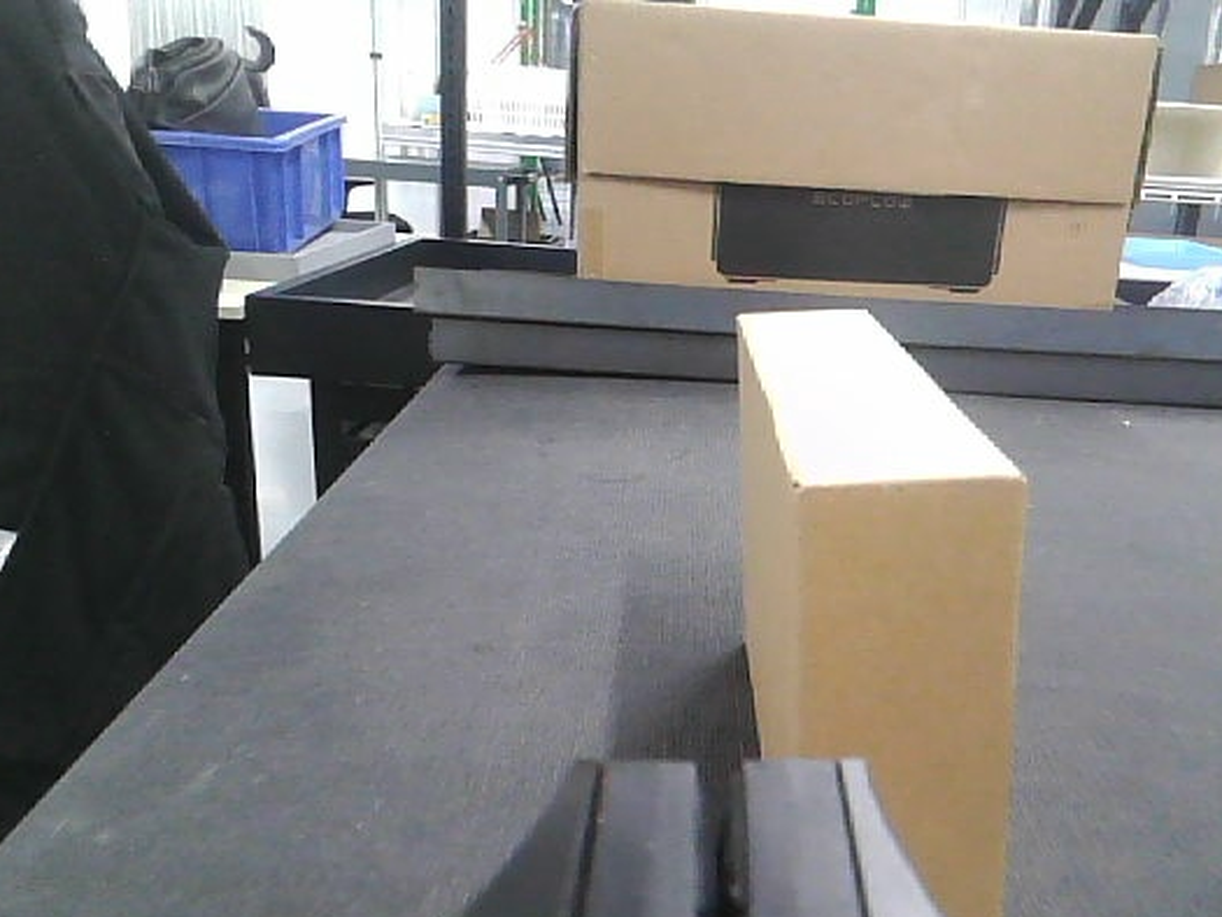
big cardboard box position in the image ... [864, 108]
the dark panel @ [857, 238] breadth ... 69 mm
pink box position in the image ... Not in this picture
